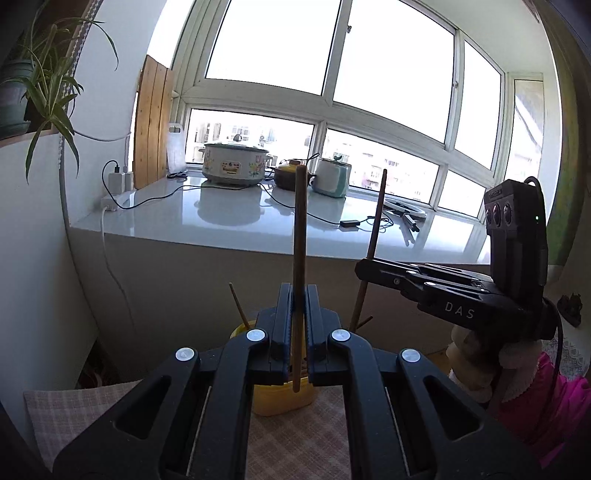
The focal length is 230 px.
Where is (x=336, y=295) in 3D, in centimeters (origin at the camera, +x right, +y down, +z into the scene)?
(8.7, 13.1, 47.0)

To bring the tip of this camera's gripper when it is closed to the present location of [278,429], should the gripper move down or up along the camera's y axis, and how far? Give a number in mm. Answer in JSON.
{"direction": "down", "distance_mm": 268}

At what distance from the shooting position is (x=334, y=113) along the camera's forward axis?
3.326 ft

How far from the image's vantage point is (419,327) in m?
0.601

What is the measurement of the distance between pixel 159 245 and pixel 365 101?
1.177 metres

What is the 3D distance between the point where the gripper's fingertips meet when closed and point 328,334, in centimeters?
5.1

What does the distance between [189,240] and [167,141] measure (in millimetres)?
651

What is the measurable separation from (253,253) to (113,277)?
31.2cm

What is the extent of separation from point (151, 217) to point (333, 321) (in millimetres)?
490

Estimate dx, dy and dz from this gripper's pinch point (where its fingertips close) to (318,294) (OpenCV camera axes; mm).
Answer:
(47, 91, 330)

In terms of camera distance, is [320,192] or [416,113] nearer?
[320,192]

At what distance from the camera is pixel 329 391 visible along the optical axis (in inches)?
13.18

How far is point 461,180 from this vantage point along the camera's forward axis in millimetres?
1338

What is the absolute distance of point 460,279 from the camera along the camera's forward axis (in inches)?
6.22

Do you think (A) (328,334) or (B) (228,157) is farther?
(B) (228,157)

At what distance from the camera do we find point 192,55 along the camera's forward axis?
0.740m

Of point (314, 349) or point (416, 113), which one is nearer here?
point (314, 349)

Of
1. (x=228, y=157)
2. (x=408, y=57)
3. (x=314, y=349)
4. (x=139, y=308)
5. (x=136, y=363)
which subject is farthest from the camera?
(x=408, y=57)

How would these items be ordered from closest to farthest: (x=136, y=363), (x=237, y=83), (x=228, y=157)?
(x=136, y=363) → (x=228, y=157) → (x=237, y=83)

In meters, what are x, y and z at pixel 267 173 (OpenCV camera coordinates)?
(-0.133, -0.281, 1.034)

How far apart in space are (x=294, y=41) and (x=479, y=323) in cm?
125.7

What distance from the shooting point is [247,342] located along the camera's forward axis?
74 mm

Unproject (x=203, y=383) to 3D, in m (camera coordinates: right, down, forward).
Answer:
(-0.032, 0.051, 0.061)

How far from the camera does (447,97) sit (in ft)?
3.520

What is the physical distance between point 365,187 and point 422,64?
93.5 centimetres

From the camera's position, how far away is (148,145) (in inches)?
24.26

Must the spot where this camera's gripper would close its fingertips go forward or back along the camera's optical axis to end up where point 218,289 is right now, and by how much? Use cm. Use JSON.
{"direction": "forward", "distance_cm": 28.1}
